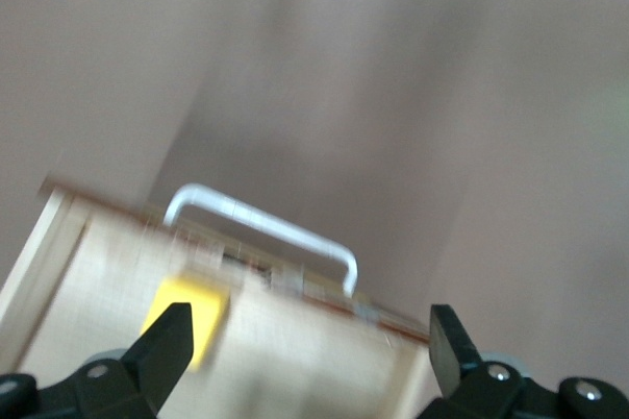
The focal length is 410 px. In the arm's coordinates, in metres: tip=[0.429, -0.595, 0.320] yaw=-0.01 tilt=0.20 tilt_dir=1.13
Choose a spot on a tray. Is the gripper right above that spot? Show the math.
Tray: pixel (313, 367)
Going straight down, the gripper lands at: (306, 250)
Error right in the picture ~ 0.006 m
Error up in the picture ~ -0.112 m
Picture right, in the arm's axes = (cos(yaw), sin(yaw)) = (cos(-0.01), sin(-0.01)) = (1.000, -0.010)
Picture up, in the arm's axes = (-sin(yaw), cos(yaw)) = (0.010, 1.000)
Move = error right * picture right + error up * picture up = 0.006 * (1.000, -0.010) + (-0.112) * (0.010, 1.000) = (0.005, -0.112) m
Goal = tip + move = (0.429, -0.595) + (0.005, -0.112) = (0.434, -0.707) m
Distance to move = sqrt(0.005**2 + (-0.112)**2) = 0.112 m
Lined up (within 0.02 m)? 0.112 >= 0.02, so no
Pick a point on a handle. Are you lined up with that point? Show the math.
Handle: pixel (265, 225)
Going straight down, the gripper lands at: (306, 250)
Error right in the picture ~ -0.049 m
Error up in the picture ~ 0.031 m
Picture right, in the arm's axes = (cos(yaw), sin(yaw)) = (cos(-0.01), sin(-0.01)) = (1.000, -0.010)
Picture up, in the arm's axes = (-sin(yaw), cos(yaw)) = (0.010, 1.000)
Move = error right * picture right + error up * picture up = -0.049 * (1.000, -0.010) + 0.031 * (0.010, 1.000) = (-0.049, 0.031) m
Goal = tip + move = (0.429, -0.595) + (-0.049, 0.031) = (0.380, -0.564) m
Distance to move = sqrt((-0.049)**2 + 0.031**2) = 0.058 m
Lined up (within 0.02 m)? 0.058 >= 0.02, so no
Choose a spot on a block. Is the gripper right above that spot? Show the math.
Block: pixel (211, 305)
Going straight down, the gripper lands at: (306, 250)
Error right in the picture ~ -0.091 m
Error up in the picture ~ -0.041 m
Picture right, in the arm's axes = (cos(yaw), sin(yaw)) = (cos(-0.01), sin(-0.01)) = (1.000, -0.010)
Picture up, in the arm's axes = (-sin(yaw), cos(yaw)) = (0.010, 1.000)
Move = error right * picture right + error up * picture up = -0.091 * (1.000, -0.010) + (-0.041) * (0.010, 1.000) = (-0.091, -0.040) m
Goal = tip + move = (0.429, -0.595) + (-0.091, -0.040) = (0.338, -0.635) m
Distance to move = sqrt((-0.091)**2 + (-0.040)**2) = 0.099 m
Lined up (within 0.02 m)? 0.099 >= 0.02, so no
